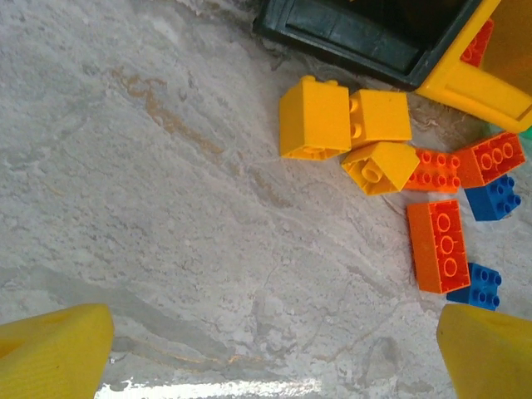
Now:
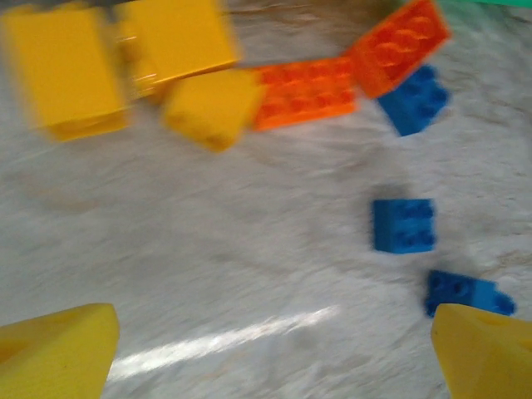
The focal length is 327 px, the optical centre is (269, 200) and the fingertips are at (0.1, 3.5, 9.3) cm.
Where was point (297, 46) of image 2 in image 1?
[426, 140]
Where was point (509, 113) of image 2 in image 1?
out of view
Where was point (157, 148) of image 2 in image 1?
[335, 179]
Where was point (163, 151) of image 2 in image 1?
[336, 183]
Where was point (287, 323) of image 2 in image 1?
[382, 336]
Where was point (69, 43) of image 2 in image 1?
[330, 103]
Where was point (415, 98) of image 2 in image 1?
[499, 196]
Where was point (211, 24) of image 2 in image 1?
[401, 114]
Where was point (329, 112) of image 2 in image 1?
[442, 189]
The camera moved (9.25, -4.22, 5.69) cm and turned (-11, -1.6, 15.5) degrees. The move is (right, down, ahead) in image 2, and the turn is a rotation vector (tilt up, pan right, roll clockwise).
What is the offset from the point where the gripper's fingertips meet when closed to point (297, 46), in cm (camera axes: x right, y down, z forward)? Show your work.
In image 1: (426, 140)
Lens distortion: small
Without the rotation = (426, 140) rotated by (11, 1.6, -15.5) degrees = (416, 26)
Parallax in x = 416 − 297 = 119 px
Pixels from centre = 416 − 269 = 147 px
Depth = (focal length × move right − pixels from centre × move ahead) / parallax = (327 × 9.25 − 147 × 5.69) / 119 = (3024.75 − 836.43) / 119 = 2188.32 / 119 = 18.4 cm
Right of the camera = (x − centre x) × depth / focal length = (297 − 269) × 18.4 / 327 = 1.6 cm
Down from the camera = (y − centre y) × depth / focal length = (46 − 200) × 18.4 / 327 = -8.7 cm
From the fingertips = (right, down, depth) − fingertips = (1.6, -8.7, 18.4) − (0.1, 3.5, 9.3) = (1.5, -12.2, 9.1) cm
Would closing now pinch that exact spot? no
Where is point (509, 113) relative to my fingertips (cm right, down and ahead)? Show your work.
In image 1: out of view, so can't triangulate
Estimated depth ≈ 25.2 cm
Right of the camera ≈ 18.7 cm
Down from the camera ≈ -6.8 cm
From the fingertips = (right, down, depth) − fingertips = (18.7, -6.8, 25.2) − (0.1, 3.5, 9.3) = (18.6, -10.3, 15.9) cm
Would closing now pinch that exact spot? no
